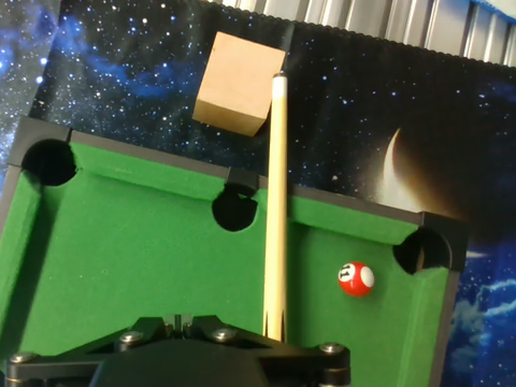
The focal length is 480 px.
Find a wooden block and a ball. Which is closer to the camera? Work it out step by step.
Wooden block: pixel (244, 62), depth ~ 38.6 cm
Ball: pixel (357, 277), depth ~ 34.8 cm
Depths: 34.8 < 38.6
Closer to the camera: ball
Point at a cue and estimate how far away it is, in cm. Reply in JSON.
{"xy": [275, 237], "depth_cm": 34.5}
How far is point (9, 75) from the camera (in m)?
0.436
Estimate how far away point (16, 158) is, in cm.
35.5
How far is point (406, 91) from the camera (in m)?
0.450
